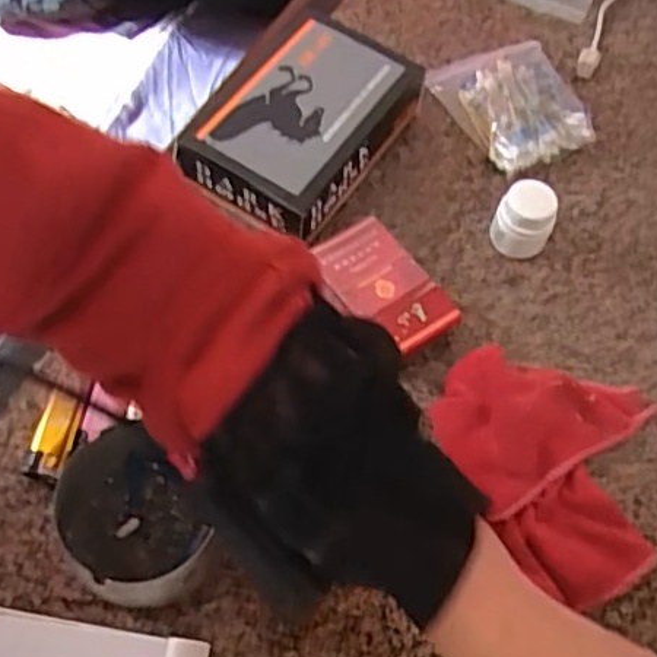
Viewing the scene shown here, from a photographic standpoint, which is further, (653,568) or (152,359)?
(653,568)

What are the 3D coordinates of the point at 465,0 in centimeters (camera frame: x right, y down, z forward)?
(11.3, -27.2, 66.0)

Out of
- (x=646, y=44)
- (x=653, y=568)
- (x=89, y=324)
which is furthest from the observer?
(x=646, y=44)

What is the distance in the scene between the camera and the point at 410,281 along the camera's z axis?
1.664 feet

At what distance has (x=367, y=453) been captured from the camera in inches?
11.77

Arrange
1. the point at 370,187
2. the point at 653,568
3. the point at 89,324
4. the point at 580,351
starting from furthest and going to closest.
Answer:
the point at 370,187 → the point at 580,351 → the point at 653,568 → the point at 89,324

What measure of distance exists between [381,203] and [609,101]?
20.6 cm

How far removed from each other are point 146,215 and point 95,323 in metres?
0.05

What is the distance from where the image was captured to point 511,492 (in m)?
0.45

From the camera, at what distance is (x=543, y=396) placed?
47.8 centimetres

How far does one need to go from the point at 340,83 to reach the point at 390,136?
53 mm

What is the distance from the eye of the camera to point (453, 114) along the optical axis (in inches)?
23.81

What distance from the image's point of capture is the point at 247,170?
508 millimetres

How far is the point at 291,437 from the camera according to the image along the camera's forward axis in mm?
304

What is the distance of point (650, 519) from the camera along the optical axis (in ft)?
1.55

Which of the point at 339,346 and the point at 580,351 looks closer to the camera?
the point at 339,346

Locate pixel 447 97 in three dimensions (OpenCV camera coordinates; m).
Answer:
(0.091, -0.177, 0.612)

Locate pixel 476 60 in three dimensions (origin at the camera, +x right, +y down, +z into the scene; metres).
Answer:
(0.114, -0.207, 0.619)

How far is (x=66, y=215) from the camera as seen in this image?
299mm

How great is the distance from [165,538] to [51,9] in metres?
0.83

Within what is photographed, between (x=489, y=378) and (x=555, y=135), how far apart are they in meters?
0.21

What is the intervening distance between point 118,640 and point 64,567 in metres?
0.05

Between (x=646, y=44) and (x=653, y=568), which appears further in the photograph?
(x=646, y=44)
